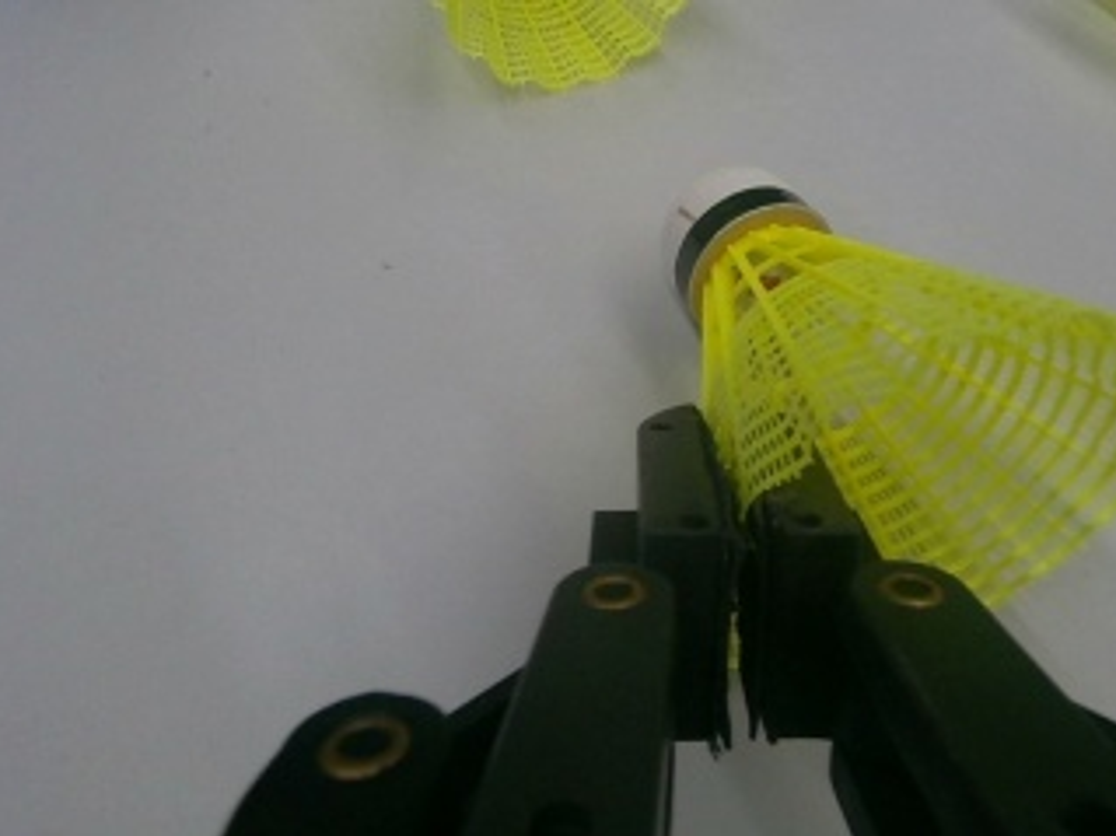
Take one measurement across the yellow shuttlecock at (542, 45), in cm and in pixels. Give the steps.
Physical span ≈ 4.6 cm
Edges: (456, 45), (655, 45)
Apparent span = 655 - 456 = 199 px
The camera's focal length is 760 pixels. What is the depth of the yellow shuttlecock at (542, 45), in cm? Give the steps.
Distance = focal length × physical span / apparent span = 760 × 4.6 / 199 = 17.6 cm
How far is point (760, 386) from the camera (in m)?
0.093
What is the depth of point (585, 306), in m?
0.144
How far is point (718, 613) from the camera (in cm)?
7.5
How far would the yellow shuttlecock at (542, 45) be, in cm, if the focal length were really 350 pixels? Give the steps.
Distance = focal length × physical span / apparent span = 350 × 4.6 / 199 = 8.1 cm
